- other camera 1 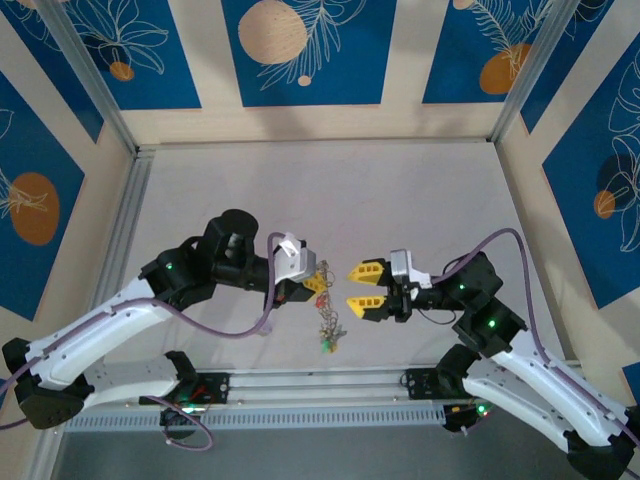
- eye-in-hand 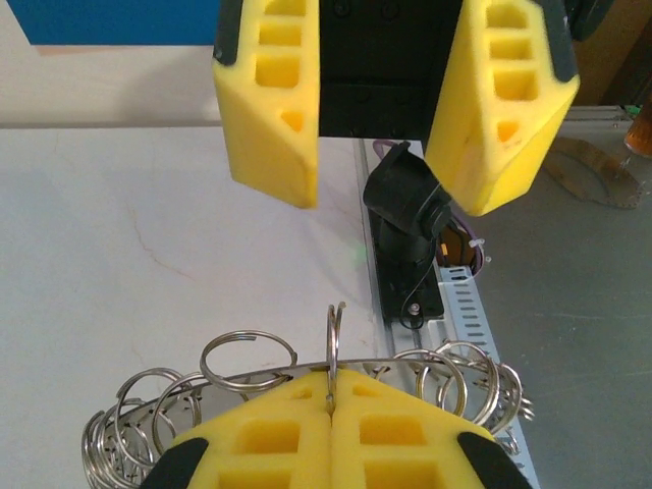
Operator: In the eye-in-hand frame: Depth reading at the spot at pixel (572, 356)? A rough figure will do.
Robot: 43 cm
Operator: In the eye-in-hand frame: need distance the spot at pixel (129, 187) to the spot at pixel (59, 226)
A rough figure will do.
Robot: 10 cm
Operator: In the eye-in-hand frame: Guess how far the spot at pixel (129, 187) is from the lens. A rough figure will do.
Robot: 59 cm
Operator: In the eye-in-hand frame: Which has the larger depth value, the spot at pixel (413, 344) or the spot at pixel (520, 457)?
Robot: the spot at pixel (413, 344)
